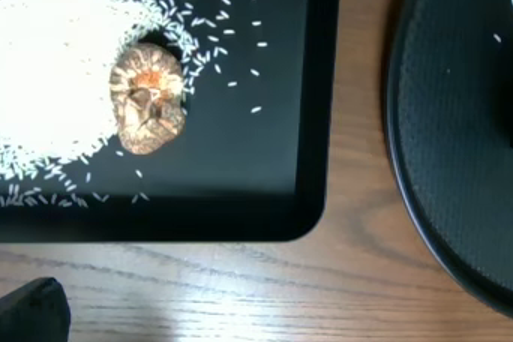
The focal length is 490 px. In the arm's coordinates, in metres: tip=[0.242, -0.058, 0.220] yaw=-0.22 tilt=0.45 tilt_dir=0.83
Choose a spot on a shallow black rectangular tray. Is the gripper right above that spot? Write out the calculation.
Shallow black rectangular tray: at (236, 179)
Spot straight below the gripper: (215, 156)
Error right in the picture ~ 0.014 m
Error up in the picture ~ -0.015 m
Picture right, in the arm's axes = (cos(yaw), sin(yaw)) = (cos(-0.22), sin(-0.22)) = (0.976, -0.218)
Picture up, in the arm's axes = (-sin(yaw), cos(yaw)) = (0.218, 0.976)
Move = error right * picture right + error up * picture up = 0.014 * (0.976, -0.218) + (-0.015) * (0.218, 0.976) = (0.010, -0.018) m
New position = tip + move = (0.242, -0.058) + (0.010, -0.018) = (0.252, -0.076) m
Distance to move = sqrt(0.010**2 + (-0.018)**2) = 0.021 m
Lined up (within 0.02 m)? 0.021 >= 0.02, so no
